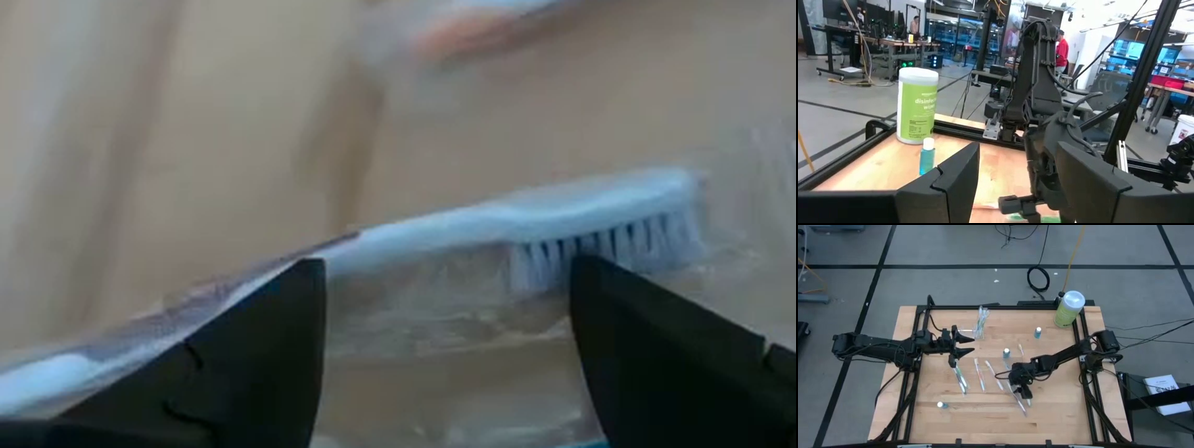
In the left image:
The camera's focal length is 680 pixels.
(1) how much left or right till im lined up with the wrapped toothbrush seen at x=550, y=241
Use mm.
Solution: right 15 mm
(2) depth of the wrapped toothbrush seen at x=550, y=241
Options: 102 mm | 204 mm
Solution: 102 mm
